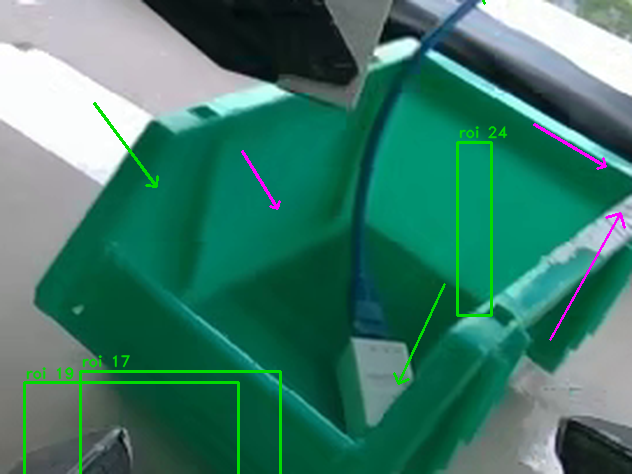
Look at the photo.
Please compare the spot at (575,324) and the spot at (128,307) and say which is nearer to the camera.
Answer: the spot at (128,307)
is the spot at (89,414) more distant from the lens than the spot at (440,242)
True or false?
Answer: false
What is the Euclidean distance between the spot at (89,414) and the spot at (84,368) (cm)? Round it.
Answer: 2 cm
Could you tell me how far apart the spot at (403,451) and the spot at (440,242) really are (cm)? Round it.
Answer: 16 cm
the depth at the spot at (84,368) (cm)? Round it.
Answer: 29 cm
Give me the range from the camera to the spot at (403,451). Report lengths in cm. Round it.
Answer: 23 cm
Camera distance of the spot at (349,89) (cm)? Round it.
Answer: 24 cm
